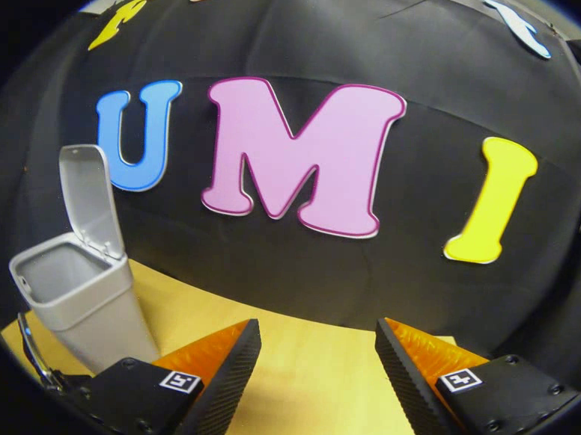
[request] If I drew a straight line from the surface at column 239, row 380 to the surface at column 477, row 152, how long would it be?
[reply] 0.458 meters.
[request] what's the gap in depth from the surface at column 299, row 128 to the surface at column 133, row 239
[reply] 0.234 meters.
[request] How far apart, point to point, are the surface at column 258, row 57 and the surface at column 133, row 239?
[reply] 0.618 meters.
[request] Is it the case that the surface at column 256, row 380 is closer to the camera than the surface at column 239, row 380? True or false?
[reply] False.
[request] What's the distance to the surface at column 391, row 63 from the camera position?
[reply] 0.293 meters.
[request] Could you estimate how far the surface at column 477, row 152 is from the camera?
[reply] 0.303 meters.
